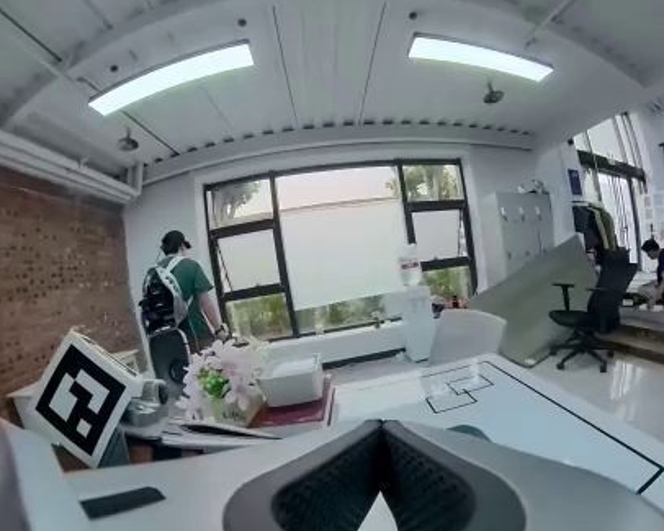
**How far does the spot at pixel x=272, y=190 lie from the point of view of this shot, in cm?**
334 cm.

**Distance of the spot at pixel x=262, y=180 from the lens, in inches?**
133 in.

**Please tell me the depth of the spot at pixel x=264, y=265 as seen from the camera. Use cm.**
332 cm.

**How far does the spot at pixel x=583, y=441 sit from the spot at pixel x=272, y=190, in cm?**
359 cm.

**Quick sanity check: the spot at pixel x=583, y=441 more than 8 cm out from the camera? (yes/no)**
Yes.

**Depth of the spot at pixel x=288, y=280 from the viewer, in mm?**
3284 mm.

